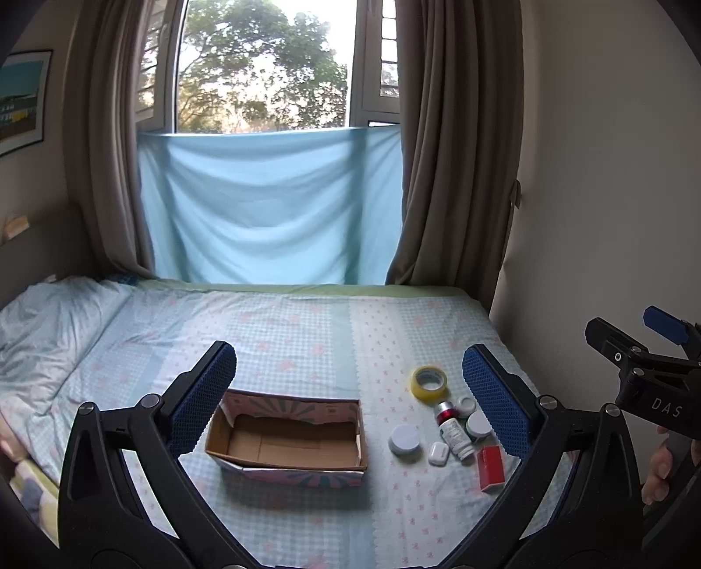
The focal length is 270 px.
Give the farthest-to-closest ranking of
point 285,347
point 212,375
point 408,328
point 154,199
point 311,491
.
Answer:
point 154,199 > point 408,328 > point 285,347 > point 311,491 > point 212,375

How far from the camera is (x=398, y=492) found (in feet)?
1.339

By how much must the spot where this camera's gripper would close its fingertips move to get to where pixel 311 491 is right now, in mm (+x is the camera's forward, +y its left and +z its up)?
(276, 80, -422)

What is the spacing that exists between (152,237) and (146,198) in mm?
225

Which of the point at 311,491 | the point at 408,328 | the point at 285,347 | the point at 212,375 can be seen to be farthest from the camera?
the point at 408,328

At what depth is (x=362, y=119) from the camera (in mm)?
1014

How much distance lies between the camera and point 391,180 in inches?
44.04

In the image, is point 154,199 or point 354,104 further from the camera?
point 154,199

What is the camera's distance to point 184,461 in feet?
1.335

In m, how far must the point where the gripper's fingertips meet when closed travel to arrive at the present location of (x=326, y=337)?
0.729

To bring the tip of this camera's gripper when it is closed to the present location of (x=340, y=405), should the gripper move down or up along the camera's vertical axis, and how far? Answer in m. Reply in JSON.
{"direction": "down", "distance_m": 0.264}

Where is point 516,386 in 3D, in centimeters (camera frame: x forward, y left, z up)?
(7.5, -5.8, -4.1)

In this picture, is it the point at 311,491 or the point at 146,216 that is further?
the point at 146,216

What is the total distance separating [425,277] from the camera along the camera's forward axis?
1.117m

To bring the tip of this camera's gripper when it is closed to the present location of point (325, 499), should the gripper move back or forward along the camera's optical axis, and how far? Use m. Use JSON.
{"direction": "forward", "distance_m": 0.262}

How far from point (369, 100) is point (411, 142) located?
0.941 feet

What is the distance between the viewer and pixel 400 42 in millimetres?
716

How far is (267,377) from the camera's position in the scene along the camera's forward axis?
671mm

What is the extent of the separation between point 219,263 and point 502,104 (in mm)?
1451

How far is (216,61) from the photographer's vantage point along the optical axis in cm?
83.7

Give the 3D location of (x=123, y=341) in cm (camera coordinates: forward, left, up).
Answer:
(68.5, 81.6, -26.2)

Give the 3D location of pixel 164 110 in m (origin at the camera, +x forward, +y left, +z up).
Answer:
(0.876, 0.870, 0.743)

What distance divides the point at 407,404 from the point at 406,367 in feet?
0.425

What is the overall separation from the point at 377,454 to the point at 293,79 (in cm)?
133.4

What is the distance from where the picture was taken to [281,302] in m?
0.966

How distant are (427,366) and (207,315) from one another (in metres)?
0.760

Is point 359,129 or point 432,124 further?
point 359,129
